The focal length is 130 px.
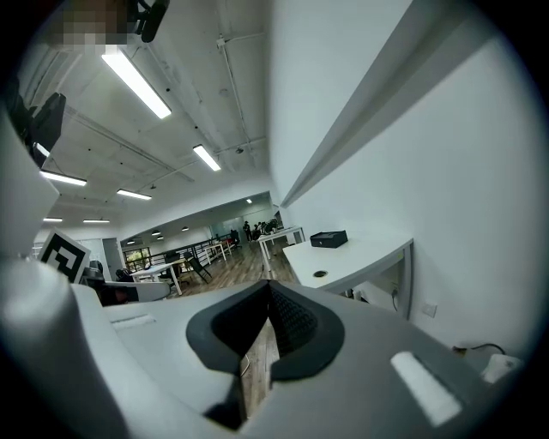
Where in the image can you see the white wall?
(446,171)

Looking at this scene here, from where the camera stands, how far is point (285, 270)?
106.30 inches

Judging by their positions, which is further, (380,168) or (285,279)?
(285,279)

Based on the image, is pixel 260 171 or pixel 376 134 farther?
pixel 260 171

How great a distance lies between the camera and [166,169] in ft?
11.474

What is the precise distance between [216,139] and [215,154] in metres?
0.514

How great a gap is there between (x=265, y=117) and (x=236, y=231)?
4.314m

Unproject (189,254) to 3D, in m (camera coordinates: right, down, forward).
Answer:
(-2.315, 1.064, 3.224)

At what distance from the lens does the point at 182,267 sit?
3413mm

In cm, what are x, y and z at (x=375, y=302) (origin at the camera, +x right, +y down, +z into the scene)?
(84.2, 69.3, 76.1)

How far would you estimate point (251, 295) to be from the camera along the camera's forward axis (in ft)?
0.274

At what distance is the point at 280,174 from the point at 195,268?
3236mm

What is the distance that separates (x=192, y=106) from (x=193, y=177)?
3.265 m

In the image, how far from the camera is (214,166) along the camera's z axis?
3.361 meters

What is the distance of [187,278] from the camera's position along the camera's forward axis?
3.282 meters

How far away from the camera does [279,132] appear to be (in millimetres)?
1865

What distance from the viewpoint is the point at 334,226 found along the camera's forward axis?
1.379 metres

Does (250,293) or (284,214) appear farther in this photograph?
(284,214)
